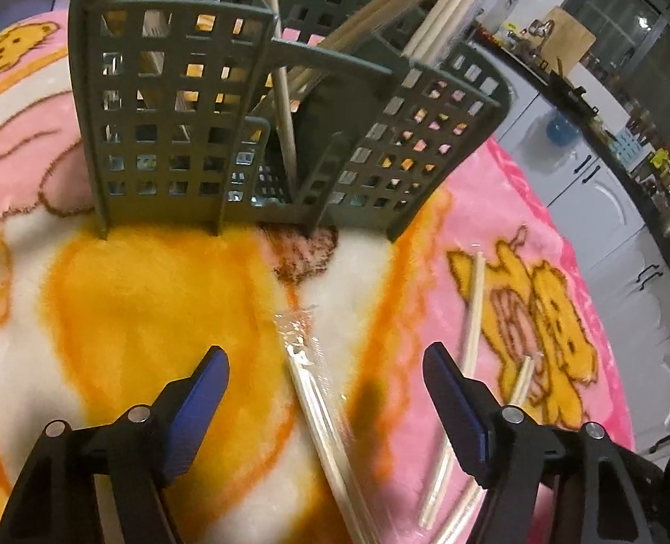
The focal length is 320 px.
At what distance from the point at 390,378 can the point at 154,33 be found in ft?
0.544

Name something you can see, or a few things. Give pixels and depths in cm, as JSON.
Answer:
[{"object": "dark green grid-walled utensil caddy", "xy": [178, 116], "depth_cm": 9.0}]

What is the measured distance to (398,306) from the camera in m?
0.168

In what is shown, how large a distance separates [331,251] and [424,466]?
0.392ft

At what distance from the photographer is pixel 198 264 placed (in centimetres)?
13.2

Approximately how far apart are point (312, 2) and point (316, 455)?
207mm

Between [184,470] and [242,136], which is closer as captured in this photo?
[184,470]

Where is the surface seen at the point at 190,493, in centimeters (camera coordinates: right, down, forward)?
(-5.0, 7.9, 8.3)

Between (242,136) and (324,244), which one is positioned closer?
(242,136)

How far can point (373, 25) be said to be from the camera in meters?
0.104

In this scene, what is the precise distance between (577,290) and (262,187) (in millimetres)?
368

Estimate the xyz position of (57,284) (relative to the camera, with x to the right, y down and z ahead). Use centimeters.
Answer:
(-11.8, 0.5, 9.7)

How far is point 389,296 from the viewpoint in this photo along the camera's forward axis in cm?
16.9

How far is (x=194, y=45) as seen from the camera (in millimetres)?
69

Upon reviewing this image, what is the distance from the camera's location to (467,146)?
0.138m

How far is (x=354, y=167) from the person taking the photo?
0.456 ft

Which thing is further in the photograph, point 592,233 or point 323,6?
point 592,233

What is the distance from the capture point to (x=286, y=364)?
0.127 meters
